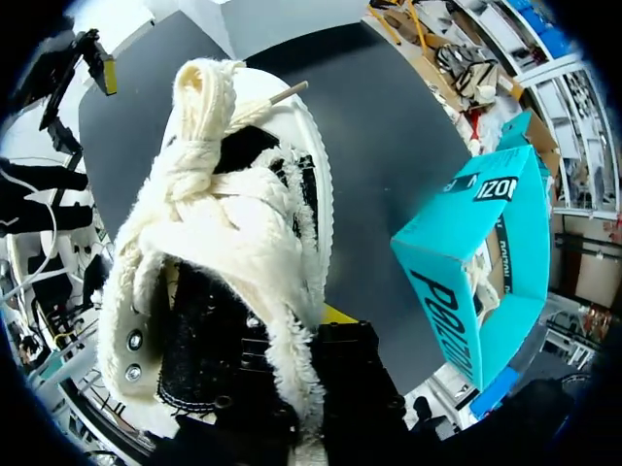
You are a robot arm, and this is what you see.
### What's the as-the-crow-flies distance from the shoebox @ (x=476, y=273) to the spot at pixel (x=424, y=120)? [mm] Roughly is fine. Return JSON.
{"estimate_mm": 277}

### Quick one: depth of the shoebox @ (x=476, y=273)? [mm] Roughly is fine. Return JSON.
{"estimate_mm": 238}

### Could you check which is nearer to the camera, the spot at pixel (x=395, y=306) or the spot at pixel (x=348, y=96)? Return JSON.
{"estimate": "spot at pixel (x=348, y=96)"}

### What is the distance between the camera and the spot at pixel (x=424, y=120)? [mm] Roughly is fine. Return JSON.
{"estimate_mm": 294}

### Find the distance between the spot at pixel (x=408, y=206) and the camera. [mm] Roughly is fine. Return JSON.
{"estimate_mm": 302}

